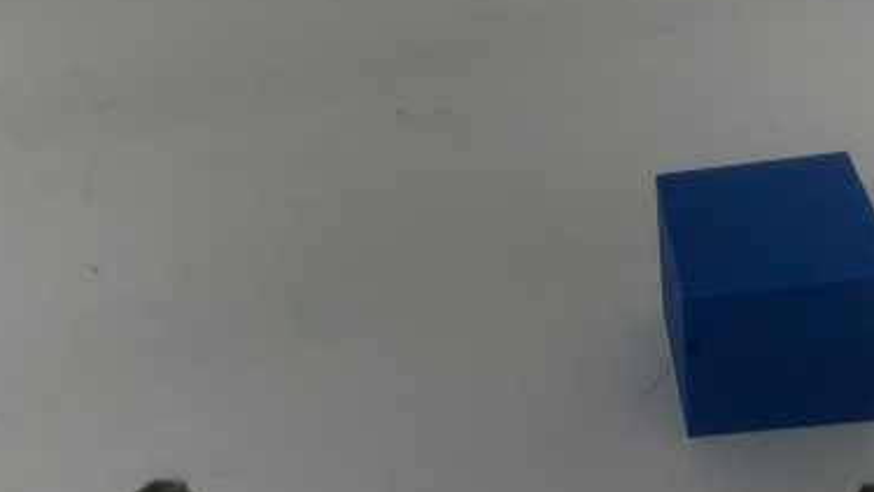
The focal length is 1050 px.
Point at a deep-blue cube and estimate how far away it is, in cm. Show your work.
Pixel: (779, 257)
Edges: (769, 162), (796, 426)
Size in the image = sqrt((796 - 769)^2 + (426 - 162)^2) = 265 px
True size ≈ 6.9 cm
Depth = focal length * true size / size in the image = 1050 * 6.9 / 265 = 27.3 cm
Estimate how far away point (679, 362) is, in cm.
28.0
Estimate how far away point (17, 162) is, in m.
0.449
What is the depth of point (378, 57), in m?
0.473
